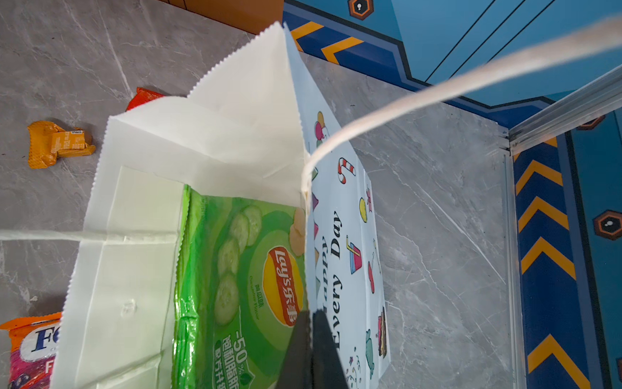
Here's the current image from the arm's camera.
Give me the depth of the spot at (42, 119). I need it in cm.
Around 36.9 cm
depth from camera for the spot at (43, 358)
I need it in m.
Around 0.281 m
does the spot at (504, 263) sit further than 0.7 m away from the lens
No
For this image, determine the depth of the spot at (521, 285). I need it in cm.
Around 50.5 cm
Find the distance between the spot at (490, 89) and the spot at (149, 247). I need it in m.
Around 0.635 m
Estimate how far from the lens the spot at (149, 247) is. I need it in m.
Around 0.150 m
